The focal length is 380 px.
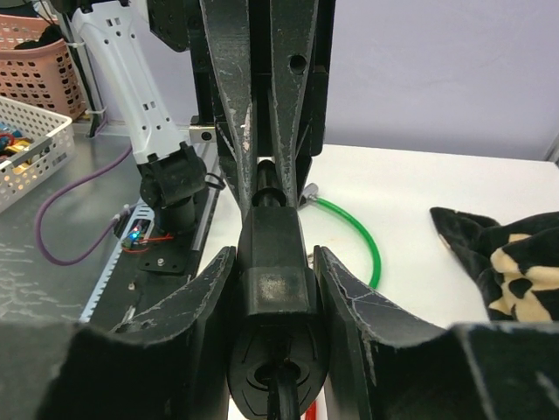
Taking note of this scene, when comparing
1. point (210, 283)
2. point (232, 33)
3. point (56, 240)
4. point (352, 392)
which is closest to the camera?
point (352, 392)

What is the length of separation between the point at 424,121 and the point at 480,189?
0.619 feet

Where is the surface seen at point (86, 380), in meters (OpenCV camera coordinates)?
(-0.021, 0.018, 0.040)

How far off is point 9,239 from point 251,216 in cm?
61.1

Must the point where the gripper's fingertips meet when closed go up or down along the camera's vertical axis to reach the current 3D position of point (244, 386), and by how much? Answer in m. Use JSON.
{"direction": "down", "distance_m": 0.034}

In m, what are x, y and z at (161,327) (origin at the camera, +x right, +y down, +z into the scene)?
(-0.022, 0.022, 0.072)

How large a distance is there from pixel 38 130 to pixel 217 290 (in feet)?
2.609

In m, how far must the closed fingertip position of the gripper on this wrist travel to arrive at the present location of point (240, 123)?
0.058

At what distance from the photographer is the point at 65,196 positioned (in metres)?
0.663

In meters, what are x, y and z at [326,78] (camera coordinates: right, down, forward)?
(0.025, -0.070, 0.201)

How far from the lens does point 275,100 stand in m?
0.162

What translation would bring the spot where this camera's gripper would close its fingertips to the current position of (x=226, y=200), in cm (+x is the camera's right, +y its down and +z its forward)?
(-9.3, -3.3, 52.4)

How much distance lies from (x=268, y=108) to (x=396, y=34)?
2.094 feet

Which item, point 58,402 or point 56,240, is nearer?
point 58,402

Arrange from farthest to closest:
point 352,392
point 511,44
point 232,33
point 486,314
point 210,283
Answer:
point 511,44 → point 486,314 → point 232,33 → point 210,283 → point 352,392

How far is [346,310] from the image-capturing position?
0.280 feet

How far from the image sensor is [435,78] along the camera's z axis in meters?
0.745

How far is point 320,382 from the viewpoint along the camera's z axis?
0.358 ft

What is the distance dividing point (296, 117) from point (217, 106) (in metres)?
0.051

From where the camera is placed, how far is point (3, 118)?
0.750 metres

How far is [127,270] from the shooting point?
54.6 cm

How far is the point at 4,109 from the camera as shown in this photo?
2.416 feet

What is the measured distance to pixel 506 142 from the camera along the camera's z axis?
830 mm

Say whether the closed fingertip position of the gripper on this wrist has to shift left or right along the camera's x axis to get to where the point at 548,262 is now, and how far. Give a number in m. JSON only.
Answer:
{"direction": "right", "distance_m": 0.313}

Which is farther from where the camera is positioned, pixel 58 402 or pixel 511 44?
pixel 511 44

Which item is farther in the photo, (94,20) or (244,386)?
(94,20)

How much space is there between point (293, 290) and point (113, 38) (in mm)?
458
